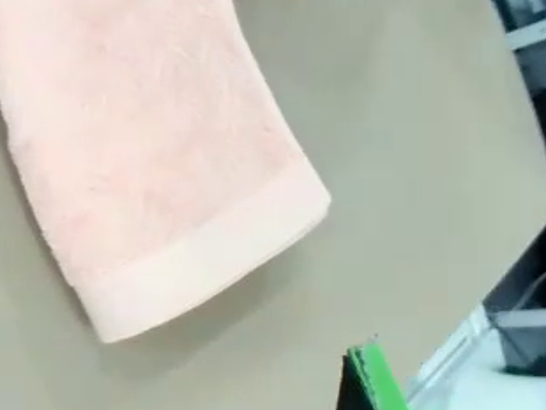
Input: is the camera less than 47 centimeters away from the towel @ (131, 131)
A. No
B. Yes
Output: B.
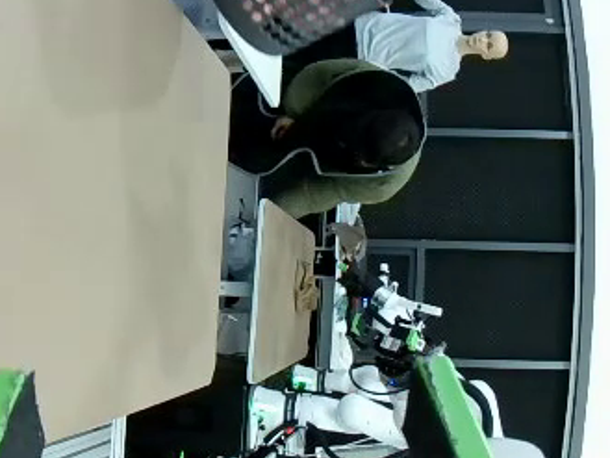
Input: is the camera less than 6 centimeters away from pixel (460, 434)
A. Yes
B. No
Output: B.
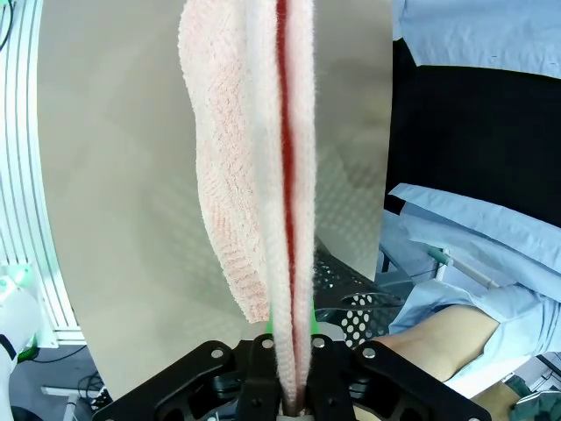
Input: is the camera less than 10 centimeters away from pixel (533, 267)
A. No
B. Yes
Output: A.
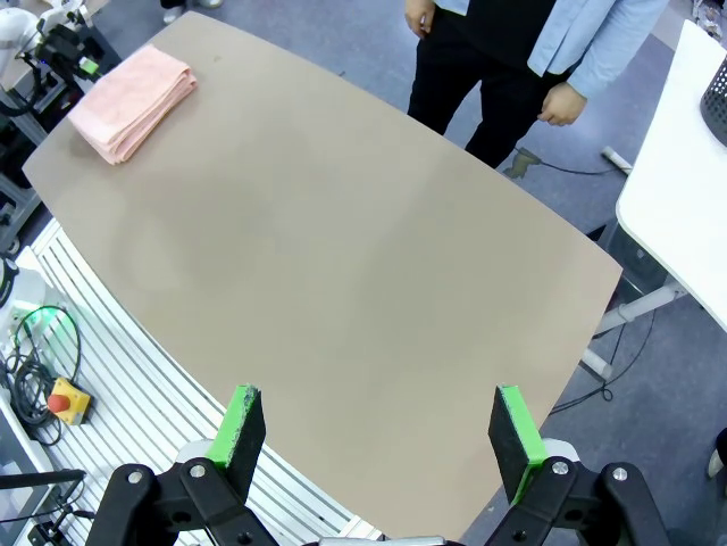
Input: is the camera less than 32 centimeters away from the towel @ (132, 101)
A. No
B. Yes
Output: A.
